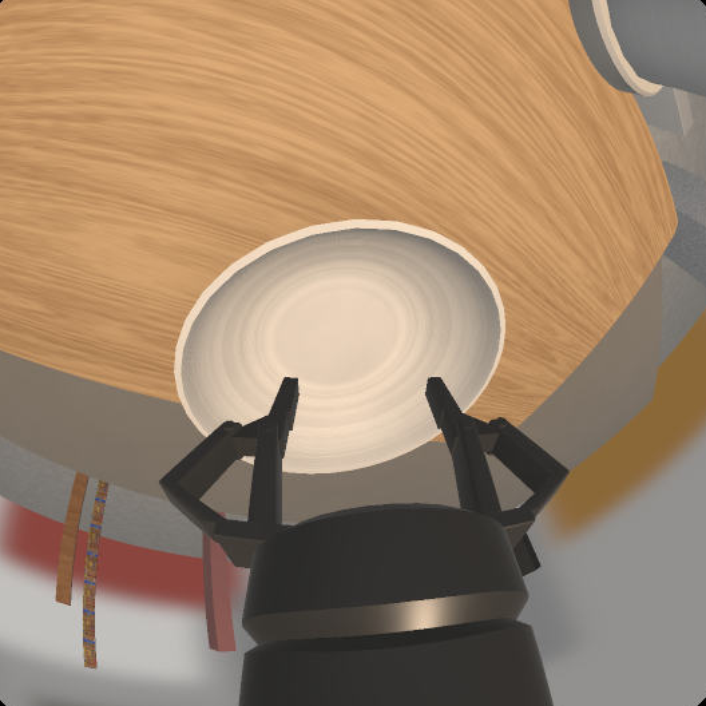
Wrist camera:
Say which is more distant from the camera: the surface at 42,463 or the bowl @ 342,340. Answer: the surface at 42,463
Which object has the greater depth, the surface at 552,171 or the surface at 393,379? Answer: the surface at 393,379
Could you check if the surface at 333,78 is closer to the camera than 20 cm? Answer: yes
I'm wondering how far the surface at 552,171 is from the surface at 322,284. I need it in centimeters. Answer: 14.5 cm
How far is the surface at 391,278 from where the picture was taken, in centimeters? Answer: 14.8 cm
distance from camera to the surface at 322,284, in centimeters? Answer: 14.4 cm
From where this photo was taken, how far away is the surface at 436,165, in centimeters? Answer: 11.9 cm
How far does the bowl @ 342,340 sit from the surface at 42,463, in centimeters? Answer: 279.8 cm
